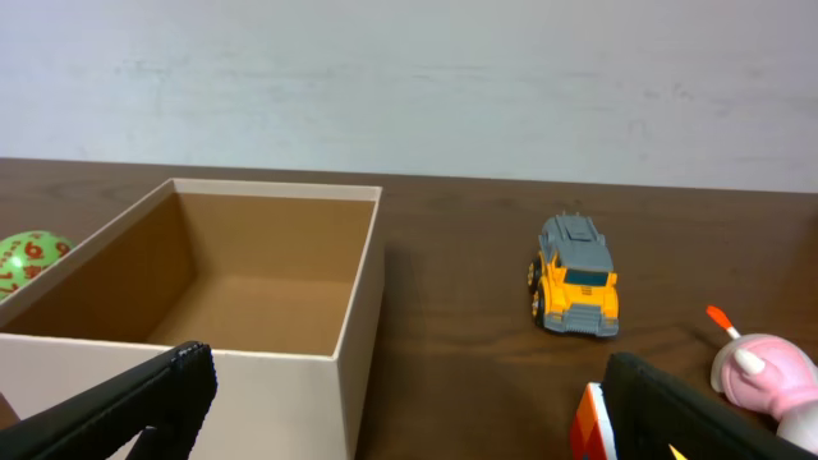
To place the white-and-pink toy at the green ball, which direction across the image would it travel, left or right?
Left
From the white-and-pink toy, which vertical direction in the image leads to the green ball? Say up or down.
Up
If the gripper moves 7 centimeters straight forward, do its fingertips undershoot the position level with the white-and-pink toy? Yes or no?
Yes
